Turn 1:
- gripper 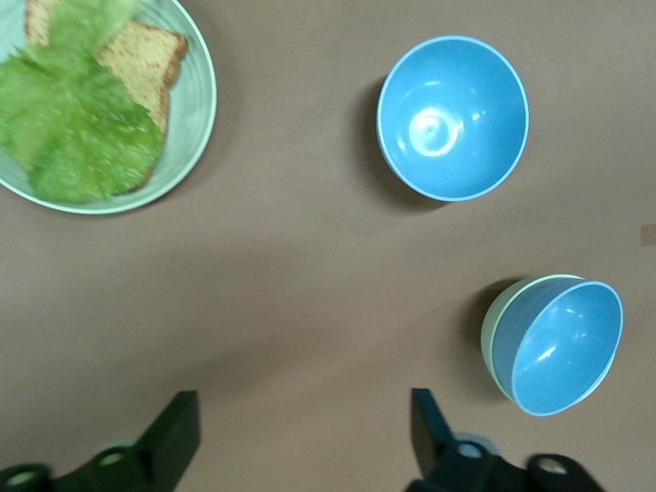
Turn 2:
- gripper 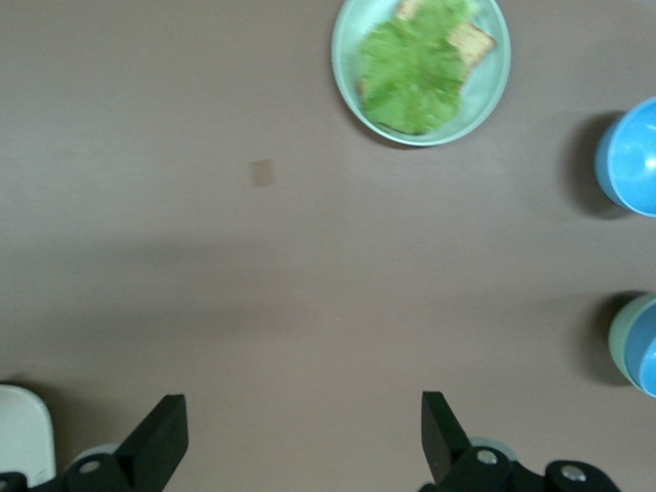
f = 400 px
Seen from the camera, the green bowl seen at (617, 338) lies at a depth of 48.8 centimetres.
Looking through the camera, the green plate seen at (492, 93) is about 45.2 centimetres away.
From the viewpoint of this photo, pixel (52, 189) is 45.7 centimetres away.
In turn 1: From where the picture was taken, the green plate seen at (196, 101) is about 33.4 centimetres away.
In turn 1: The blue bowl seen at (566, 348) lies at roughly 39.8 centimetres from the camera.
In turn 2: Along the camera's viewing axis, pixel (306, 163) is 47.1 centimetres out.
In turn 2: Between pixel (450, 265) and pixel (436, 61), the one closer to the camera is pixel (436, 61).
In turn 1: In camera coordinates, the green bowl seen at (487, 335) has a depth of 37.2 centimetres.
